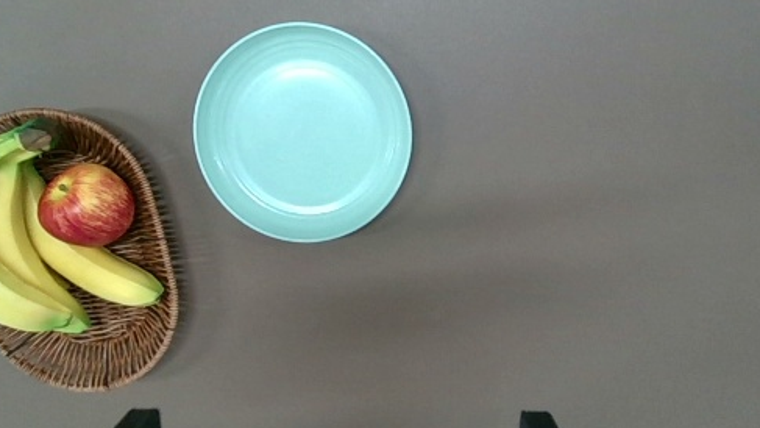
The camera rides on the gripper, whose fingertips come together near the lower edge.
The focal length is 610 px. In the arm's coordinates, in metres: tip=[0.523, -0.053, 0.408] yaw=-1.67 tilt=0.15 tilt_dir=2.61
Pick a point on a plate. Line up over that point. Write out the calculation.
Plate: at (301, 124)
Spot straight below the gripper: (396, 166)
Gap right in the image ≈ -0.087 m
Gap up in the image ≈ 0.038 m
Image right, in the arm's axes = (cos(yaw), sin(yaw)) = (cos(-1.67), sin(-1.67)) = (-0.099, -0.995)
Image up, in the arm's axes = (-sin(yaw), cos(yaw)) = (0.995, -0.099)
Move = gap right · image right + gap up · image up = -0.087 · (-0.099, -0.995) + 0.038 · (0.995, -0.099) = (0.046, 0.083) m
Goal = tip + move = (0.523, -0.053) + (0.046, 0.083) = (0.569, 0.030) m
Length of the move = √(0.046² + 0.083²) = 0.095 m
Already lined up (within 0.02 m)? 0.095 ≥ 0.02, so no
